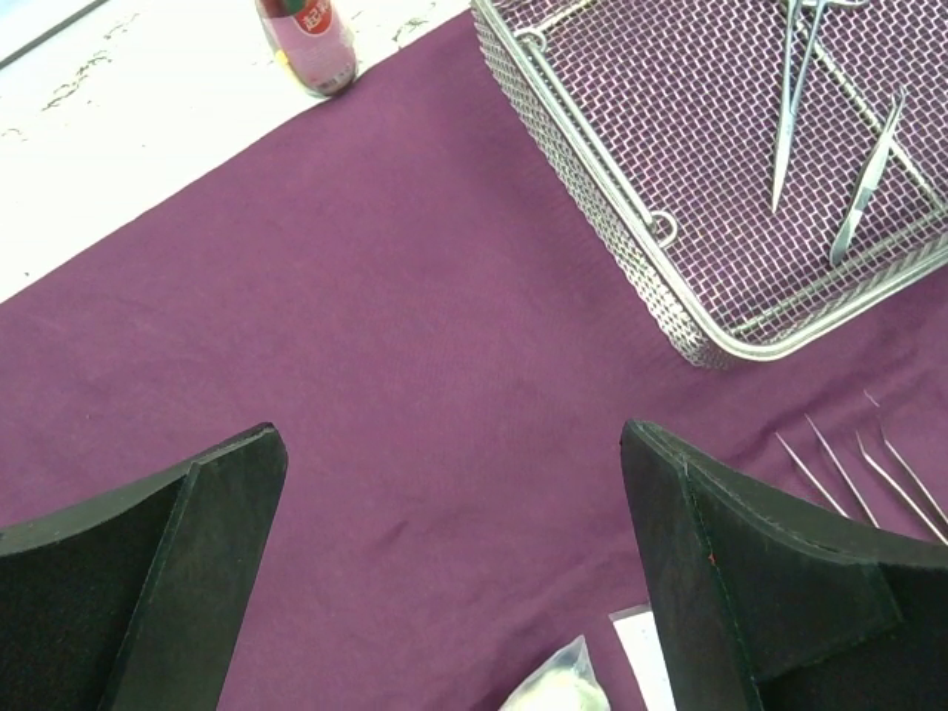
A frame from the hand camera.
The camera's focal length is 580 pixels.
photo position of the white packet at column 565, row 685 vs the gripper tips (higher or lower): Lower.
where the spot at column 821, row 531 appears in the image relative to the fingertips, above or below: Below.
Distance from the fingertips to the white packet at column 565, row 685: 6.9 in.
